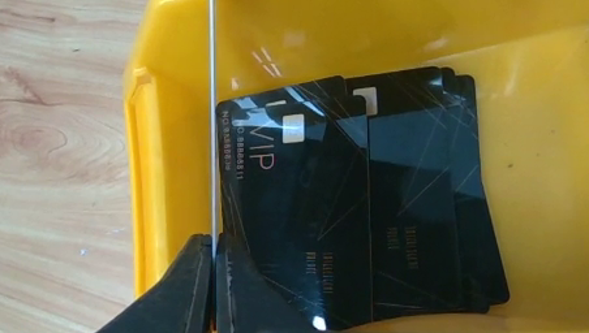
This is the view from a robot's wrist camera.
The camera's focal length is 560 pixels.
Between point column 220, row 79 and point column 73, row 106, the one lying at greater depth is point column 73, row 106.
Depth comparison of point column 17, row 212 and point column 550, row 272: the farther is point column 17, row 212.
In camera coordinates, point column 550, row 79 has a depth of 210 mm.
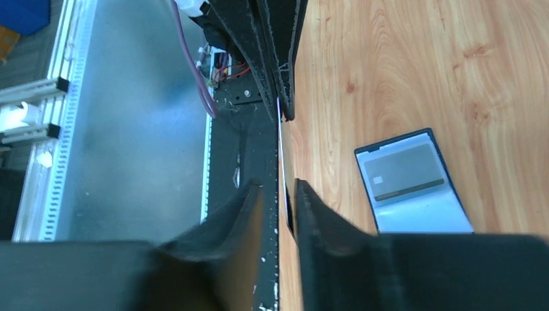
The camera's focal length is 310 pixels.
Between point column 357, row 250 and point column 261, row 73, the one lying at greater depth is point column 261, row 73.
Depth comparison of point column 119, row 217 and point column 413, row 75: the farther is point column 119, row 217.
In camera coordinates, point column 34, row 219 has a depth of 645 mm.
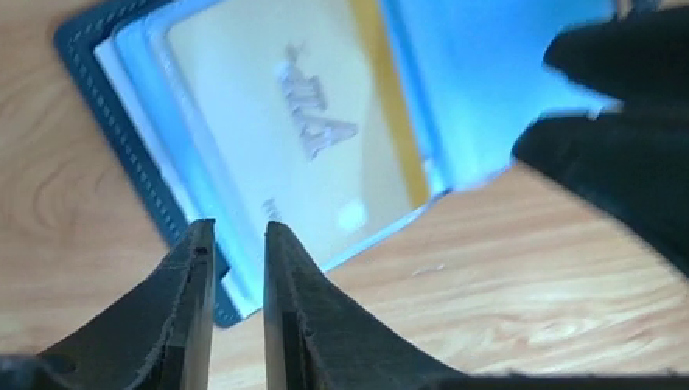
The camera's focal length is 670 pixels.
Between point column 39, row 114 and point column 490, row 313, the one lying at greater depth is point column 490, row 313.
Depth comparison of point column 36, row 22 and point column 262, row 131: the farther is point column 262, row 131.
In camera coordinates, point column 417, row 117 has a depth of 198 mm.
